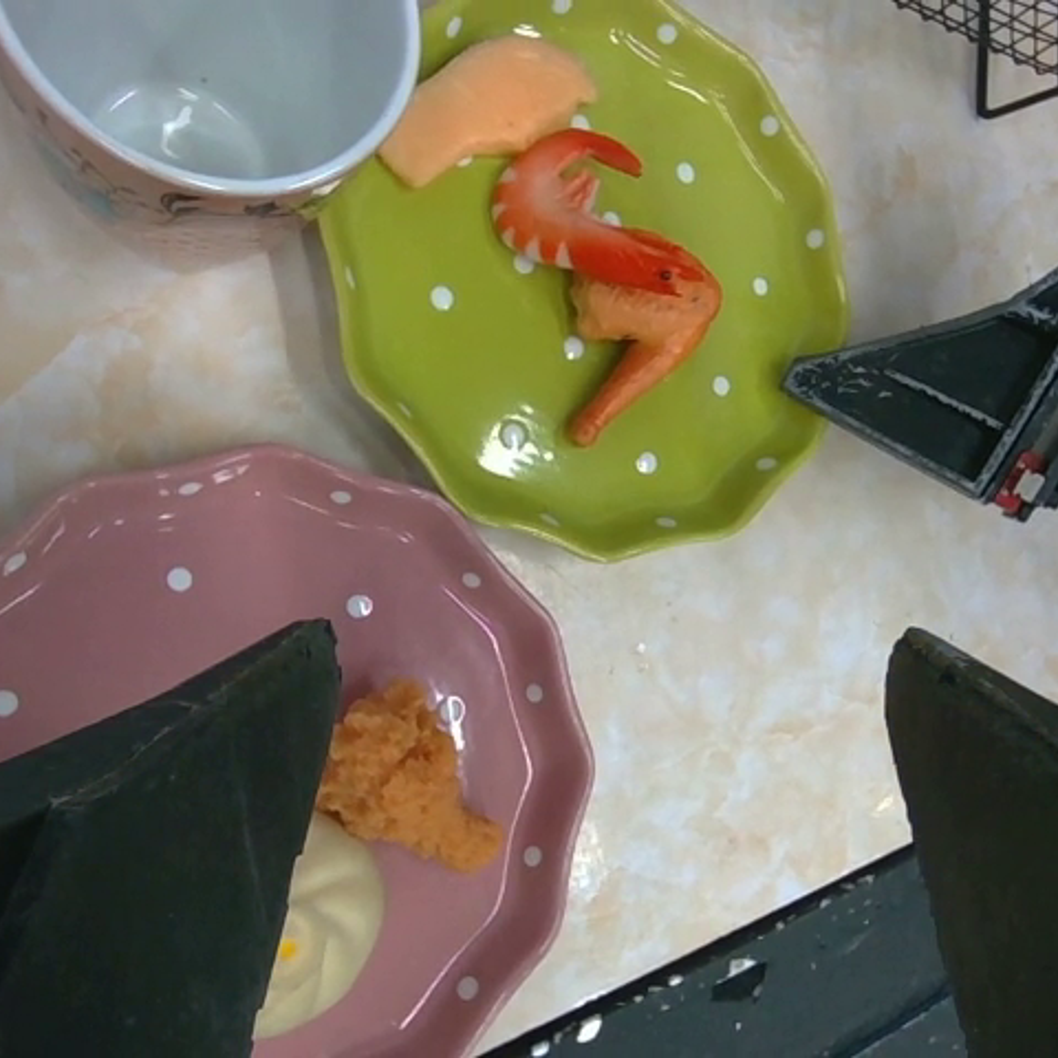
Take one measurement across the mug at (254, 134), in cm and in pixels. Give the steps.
True size ≈ 6.9 cm
Edge pixels: (31, 134), (389, 134)
Size in the image = 389 − 31 = 358 px
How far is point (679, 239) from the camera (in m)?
0.342
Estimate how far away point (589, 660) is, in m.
0.330
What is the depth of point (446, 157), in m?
0.294
